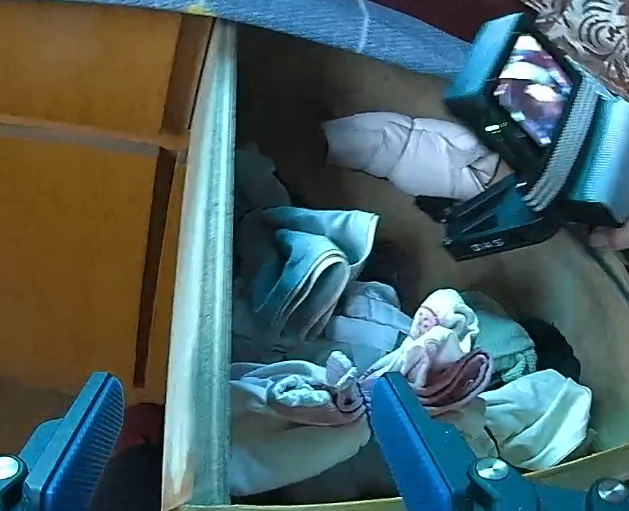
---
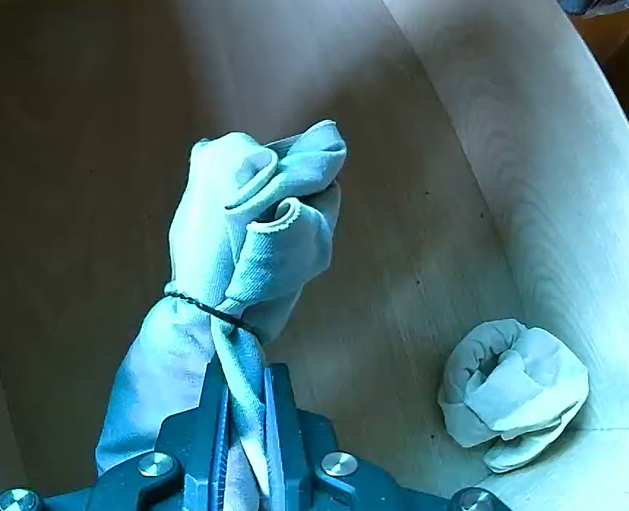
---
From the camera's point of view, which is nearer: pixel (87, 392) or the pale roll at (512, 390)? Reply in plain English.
In the comparison between pixel (87, 392) and the pale roll at (512, 390), the closer to the camera is pixel (87, 392).
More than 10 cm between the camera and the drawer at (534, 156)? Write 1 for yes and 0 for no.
1
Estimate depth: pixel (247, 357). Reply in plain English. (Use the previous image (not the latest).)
In camera coordinates, pixel (247, 357) has a depth of 22.3 cm.
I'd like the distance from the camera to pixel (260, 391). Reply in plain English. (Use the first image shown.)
From the lens, pixel (260, 391) is about 18.3 cm away.
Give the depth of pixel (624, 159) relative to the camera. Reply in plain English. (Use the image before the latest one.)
From the lens, pixel (624, 159) is about 16.9 cm away.
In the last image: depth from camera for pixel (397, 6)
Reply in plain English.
Measured from the camera, pixel (397, 6) is 30.9 cm away.
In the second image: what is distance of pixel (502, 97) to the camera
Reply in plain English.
The depth of pixel (502, 97) is 25.4 cm.
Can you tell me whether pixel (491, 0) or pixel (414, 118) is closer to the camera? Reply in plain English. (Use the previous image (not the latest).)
Pixel (491, 0) and pixel (414, 118) differ in depth, and the closer of them is pixel (491, 0).
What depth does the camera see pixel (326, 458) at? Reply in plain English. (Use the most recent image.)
Pixel (326, 458) sits 7.9 cm from the camera.
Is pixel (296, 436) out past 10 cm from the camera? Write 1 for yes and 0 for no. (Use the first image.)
1
